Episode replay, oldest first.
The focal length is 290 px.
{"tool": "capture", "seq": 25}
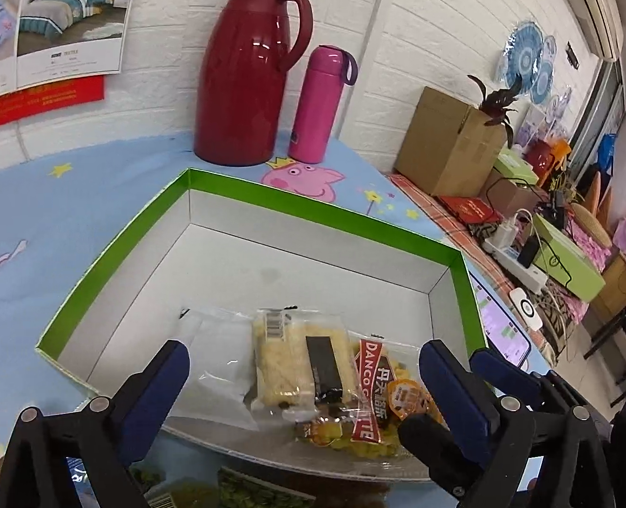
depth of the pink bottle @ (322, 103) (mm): 404
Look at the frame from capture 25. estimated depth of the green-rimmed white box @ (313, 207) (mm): 261
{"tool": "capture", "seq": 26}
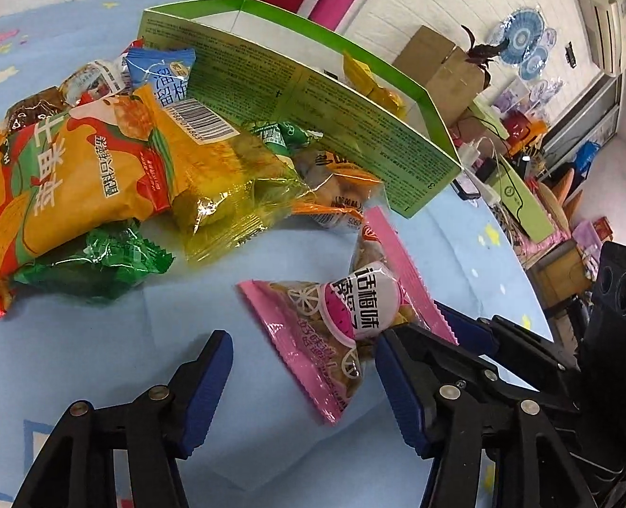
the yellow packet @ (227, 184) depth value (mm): 114
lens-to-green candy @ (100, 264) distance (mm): 81
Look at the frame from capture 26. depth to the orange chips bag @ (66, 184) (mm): 68
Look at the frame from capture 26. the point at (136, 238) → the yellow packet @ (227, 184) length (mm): 43
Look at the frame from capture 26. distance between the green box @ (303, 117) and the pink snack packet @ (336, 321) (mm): 148
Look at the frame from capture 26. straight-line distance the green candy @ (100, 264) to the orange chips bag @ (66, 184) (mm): 31
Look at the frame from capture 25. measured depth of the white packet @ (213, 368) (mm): 161
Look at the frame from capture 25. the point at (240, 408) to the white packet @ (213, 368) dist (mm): 30
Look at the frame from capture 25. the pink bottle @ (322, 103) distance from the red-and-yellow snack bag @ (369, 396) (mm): 399
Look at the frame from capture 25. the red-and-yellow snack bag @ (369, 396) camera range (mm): 171
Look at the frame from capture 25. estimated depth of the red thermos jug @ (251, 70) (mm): 333
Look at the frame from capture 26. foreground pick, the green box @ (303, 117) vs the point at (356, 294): point at (356, 294)
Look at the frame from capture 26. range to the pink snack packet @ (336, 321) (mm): 121
